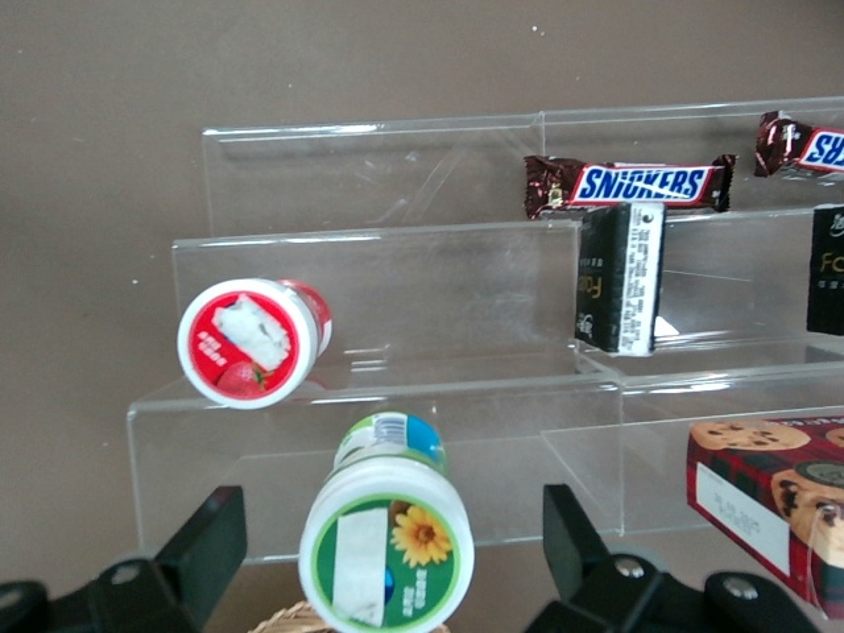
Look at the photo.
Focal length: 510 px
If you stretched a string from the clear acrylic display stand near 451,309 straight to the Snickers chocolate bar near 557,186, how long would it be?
roughly 110 mm
